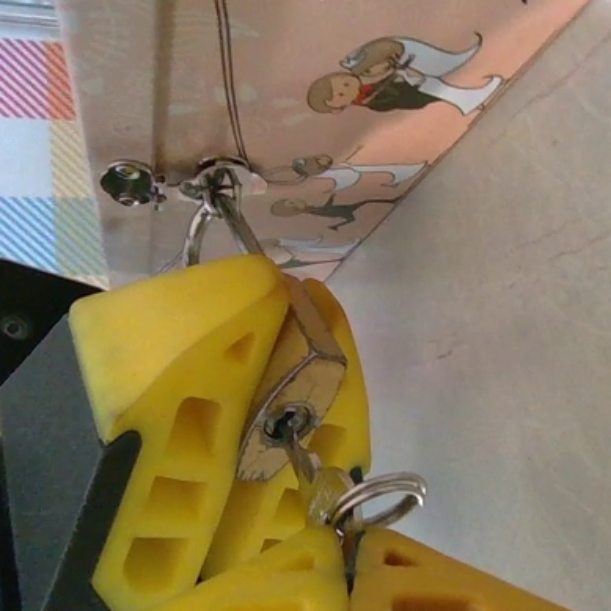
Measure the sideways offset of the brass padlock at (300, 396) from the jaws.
0.8 cm left
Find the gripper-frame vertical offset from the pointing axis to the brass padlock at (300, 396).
1.6 cm up
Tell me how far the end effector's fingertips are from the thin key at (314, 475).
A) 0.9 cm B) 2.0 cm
B) 2.0 cm
